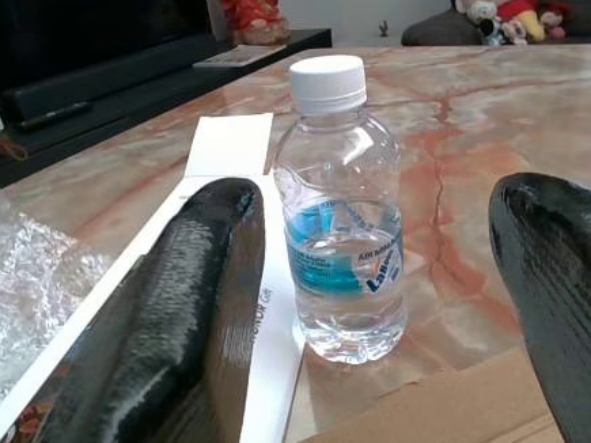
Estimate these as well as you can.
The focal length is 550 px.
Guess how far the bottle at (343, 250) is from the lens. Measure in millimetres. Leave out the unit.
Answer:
229
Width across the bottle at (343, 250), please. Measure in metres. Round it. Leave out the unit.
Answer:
0.05
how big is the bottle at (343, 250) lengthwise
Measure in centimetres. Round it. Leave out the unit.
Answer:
14
